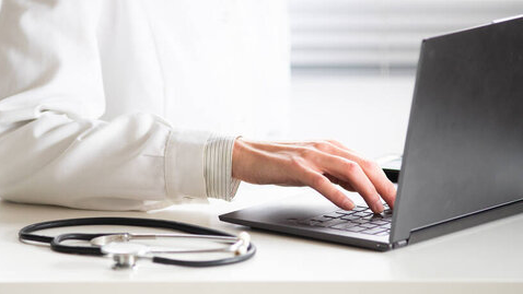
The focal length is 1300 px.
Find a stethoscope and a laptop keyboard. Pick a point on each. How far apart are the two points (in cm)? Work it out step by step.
Stethoscope: pixel (141, 250), depth ≈ 122.5 cm
Laptop keyboard: pixel (357, 221), depth ≈ 136.5 cm
Offset across the image ≈ 22.1 cm
Depth offset = 136.5 - 122.5 = 14.0 cm
Distance = √(offset across the image² + depth offset²) = √(22.1² + 14.0²) = 26.2 cm
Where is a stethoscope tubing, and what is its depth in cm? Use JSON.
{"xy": [126, 222], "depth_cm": 141.0}
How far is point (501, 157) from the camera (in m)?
1.370
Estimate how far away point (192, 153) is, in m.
1.444
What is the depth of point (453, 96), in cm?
125.2
